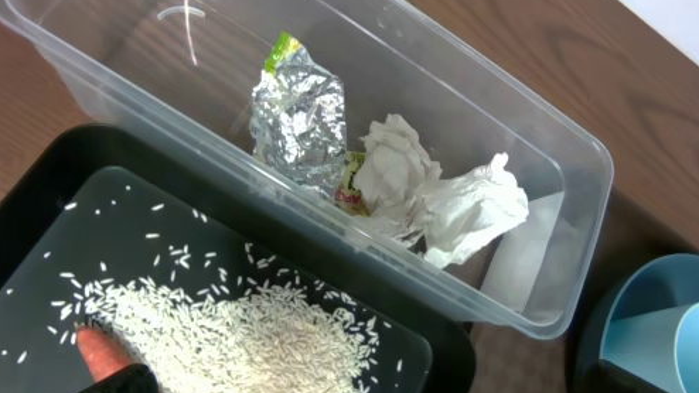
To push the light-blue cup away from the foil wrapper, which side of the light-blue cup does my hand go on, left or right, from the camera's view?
left

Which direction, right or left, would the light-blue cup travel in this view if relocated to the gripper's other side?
left

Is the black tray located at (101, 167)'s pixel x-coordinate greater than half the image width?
no

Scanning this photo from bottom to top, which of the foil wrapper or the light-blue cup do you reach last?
the foil wrapper

